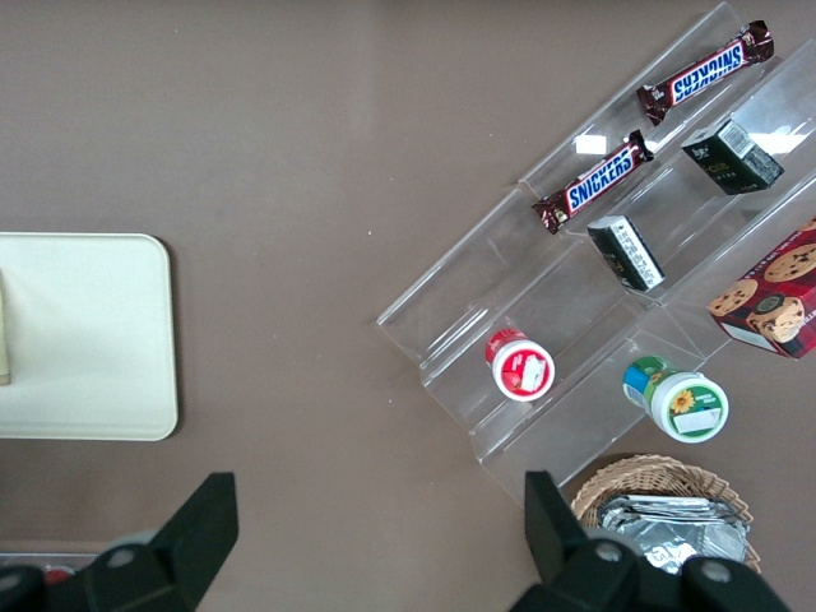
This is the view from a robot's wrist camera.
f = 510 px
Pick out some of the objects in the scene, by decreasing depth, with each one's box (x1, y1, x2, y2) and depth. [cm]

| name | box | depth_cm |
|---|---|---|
| wicker basket | [572, 455, 760, 572] | 61.7 |
| clear acrylic display rack | [377, 3, 816, 500] | 59.5 |
| chocolate bar | [533, 130, 653, 235] | 50.8 |
| chocolate bar | [588, 215, 664, 292] | 43.3 |
| red and white cup | [484, 329, 555, 402] | 40.6 |

